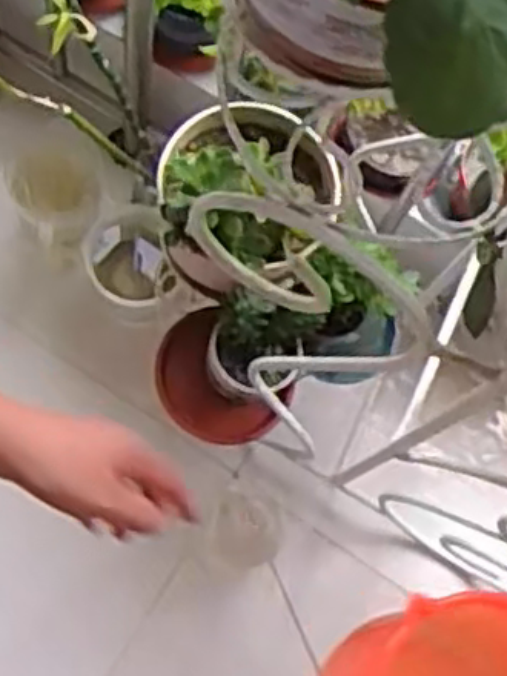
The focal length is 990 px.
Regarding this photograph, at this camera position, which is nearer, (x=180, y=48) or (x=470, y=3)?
(x=470, y=3)

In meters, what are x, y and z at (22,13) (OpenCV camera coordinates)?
(-0.343, -0.483, 1.411)

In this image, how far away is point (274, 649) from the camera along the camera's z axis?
1356mm

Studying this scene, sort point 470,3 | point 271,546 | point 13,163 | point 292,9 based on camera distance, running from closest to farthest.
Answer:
point 470,3 < point 292,9 < point 271,546 < point 13,163

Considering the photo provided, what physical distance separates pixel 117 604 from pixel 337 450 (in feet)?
1.304

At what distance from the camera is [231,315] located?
3.744 feet

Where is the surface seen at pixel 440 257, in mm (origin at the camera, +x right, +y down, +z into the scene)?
(228, -100, 1234)

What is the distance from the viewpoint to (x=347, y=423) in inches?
60.58

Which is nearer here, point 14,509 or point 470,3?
point 470,3

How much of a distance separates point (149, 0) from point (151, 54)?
4.70 inches

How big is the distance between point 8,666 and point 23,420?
0.945 meters

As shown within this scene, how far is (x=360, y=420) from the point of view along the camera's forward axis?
1.529 m

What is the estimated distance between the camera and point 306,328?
117.3cm

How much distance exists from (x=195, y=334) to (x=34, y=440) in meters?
0.715

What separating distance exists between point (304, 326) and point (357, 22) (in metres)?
0.629

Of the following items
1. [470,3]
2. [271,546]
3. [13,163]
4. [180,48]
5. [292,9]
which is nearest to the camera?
[470,3]

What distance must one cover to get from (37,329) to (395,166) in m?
0.601

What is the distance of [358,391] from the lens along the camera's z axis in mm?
1519

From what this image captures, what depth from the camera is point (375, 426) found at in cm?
152.3

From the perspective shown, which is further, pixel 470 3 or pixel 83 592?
pixel 83 592

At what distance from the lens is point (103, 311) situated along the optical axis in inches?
58.50

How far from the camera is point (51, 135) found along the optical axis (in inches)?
58.03

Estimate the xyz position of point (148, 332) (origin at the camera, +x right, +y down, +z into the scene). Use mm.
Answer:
(-156, -8, 1462)
